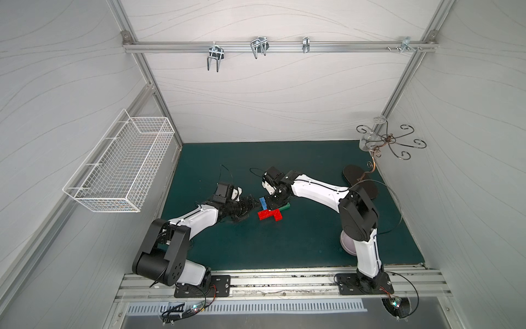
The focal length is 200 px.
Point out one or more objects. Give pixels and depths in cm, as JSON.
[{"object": "copper jewelry stand", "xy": [363, 182], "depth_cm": 104.0}, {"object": "left controller board with wires", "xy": [169, 313], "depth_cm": 69.5}, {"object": "white wire basket", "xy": [120, 171], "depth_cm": 70.3}, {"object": "right controller board", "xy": [399, 308], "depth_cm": 73.6}]
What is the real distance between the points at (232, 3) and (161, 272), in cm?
87.6
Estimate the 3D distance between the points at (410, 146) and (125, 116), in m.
1.111
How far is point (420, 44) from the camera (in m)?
0.824
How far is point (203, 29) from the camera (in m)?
0.792
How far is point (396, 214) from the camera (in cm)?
96.3
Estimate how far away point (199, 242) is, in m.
0.852
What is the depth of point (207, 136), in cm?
121.8
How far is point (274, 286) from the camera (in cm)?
76.3
